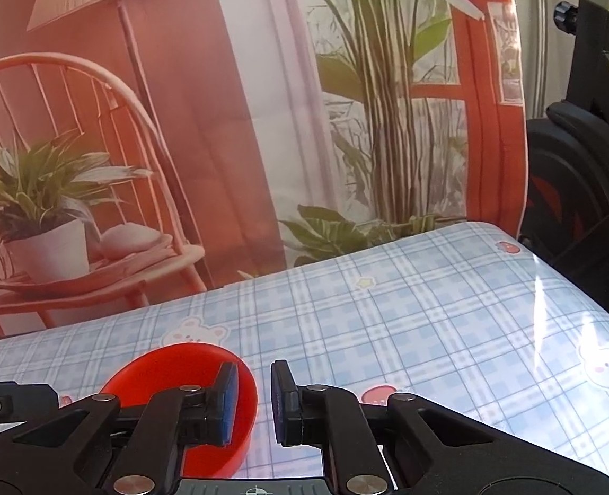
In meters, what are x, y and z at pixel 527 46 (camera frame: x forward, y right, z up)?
(0.747, 0.545, 0.483)

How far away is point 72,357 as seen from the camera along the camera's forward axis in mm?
346

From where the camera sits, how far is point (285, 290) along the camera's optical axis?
1.257 ft

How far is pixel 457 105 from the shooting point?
1.614 feet

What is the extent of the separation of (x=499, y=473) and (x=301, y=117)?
480mm

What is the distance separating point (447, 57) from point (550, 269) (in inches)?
11.70

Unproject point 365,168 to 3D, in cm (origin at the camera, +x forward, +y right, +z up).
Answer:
(53.7, 8.5, 11.0)

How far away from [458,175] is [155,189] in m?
0.429

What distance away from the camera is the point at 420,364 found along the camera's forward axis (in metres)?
0.275

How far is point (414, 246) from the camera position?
405 mm

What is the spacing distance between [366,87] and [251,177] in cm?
19.4

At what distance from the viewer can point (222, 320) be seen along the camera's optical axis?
35.9 centimetres

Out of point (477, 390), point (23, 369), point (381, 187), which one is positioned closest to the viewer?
point (477, 390)

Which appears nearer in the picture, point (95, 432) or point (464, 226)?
point (95, 432)

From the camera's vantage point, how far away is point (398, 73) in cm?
46.7

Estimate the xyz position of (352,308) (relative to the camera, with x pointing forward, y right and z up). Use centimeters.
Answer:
(34.3, 4.3, -5.3)

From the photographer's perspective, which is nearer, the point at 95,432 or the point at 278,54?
the point at 95,432

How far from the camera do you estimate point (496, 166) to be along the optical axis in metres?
0.536

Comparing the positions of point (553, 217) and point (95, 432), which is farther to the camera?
point (553, 217)

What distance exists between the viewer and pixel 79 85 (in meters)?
0.397

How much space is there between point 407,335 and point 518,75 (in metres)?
0.432

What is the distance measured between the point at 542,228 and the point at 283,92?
53.5cm

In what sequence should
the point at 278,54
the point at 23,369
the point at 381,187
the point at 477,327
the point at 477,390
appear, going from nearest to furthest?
1. the point at 477,390
2. the point at 477,327
3. the point at 23,369
4. the point at 278,54
5. the point at 381,187
